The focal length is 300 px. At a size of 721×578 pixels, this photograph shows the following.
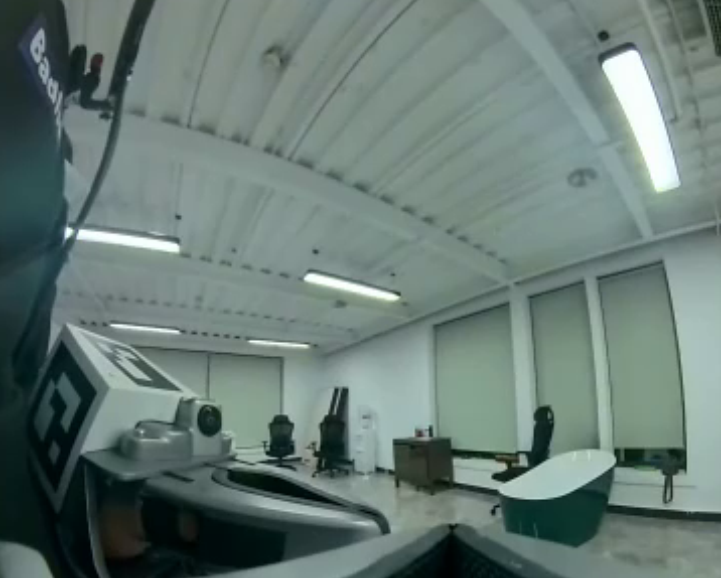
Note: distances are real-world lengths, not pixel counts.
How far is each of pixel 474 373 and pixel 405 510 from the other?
2.022 m

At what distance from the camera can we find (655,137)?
119.4 cm

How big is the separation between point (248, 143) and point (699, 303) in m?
3.947

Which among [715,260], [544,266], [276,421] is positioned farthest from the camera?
[276,421]

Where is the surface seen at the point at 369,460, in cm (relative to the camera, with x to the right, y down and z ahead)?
(2.6, 305.5, 497.0)

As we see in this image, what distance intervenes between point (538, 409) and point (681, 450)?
4.883ft

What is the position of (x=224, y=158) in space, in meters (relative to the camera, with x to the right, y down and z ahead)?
(-0.897, -0.861, 2.031)

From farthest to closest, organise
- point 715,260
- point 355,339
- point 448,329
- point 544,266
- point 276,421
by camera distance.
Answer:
point 355,339, point 276,421, point 448,329, point 544,266, point 715,260

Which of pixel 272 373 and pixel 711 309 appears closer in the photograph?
pixel 711 309

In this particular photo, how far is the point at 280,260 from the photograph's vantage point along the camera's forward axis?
3710mm

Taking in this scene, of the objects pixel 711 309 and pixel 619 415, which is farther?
pixel 619 415

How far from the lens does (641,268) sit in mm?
2344

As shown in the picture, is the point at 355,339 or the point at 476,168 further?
the point at 355,339

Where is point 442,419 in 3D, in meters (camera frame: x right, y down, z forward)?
(1.145, 1.915, 4.053)

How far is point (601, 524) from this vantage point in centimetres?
151.8

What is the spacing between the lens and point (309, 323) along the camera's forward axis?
580.6 centimetres

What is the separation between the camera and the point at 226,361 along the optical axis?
5672 mm

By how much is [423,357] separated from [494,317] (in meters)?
1.349

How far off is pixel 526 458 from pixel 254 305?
445.4cm

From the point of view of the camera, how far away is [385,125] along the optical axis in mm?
2035

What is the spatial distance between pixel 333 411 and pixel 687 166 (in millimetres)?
6283

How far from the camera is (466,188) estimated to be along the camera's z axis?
96.31 inches

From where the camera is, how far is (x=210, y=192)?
2.660 m
